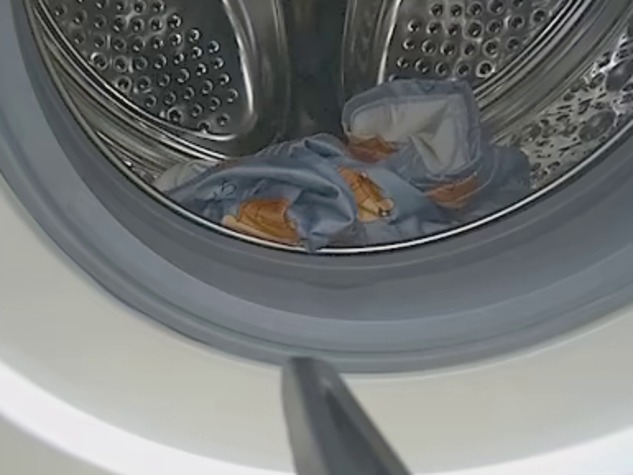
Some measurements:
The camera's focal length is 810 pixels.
- Quick one: depth of pixel (0, 267)? Give it in inches.
- Around 12.8 inches.
- Could you estimate how far pixel (484, 45) is from the camera? Give it in inches.
- Around 26.7 inches.
- Find the depth of pixel (497, 354). Give it in inches.
- Around 15.4 inches.
- how far away is pixel (605, 456) from the camera in this shot
Give it in inches.
- Around 16.2 inches.
- Going by depth from the camera, is pixel (198, 43) the nearer one relative to pixel (239, 327)? Return a boolean.
- False
